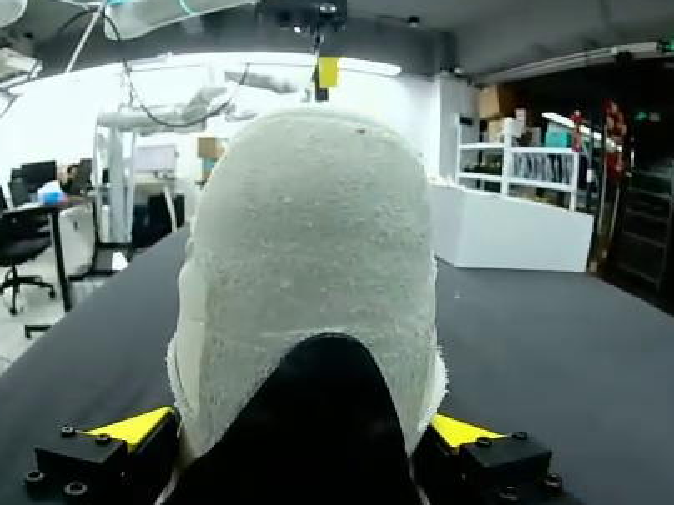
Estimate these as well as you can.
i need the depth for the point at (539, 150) 10.4ft.
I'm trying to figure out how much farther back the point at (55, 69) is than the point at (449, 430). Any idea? 11.0ft.
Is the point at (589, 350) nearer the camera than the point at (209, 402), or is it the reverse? The point at (209, 402).
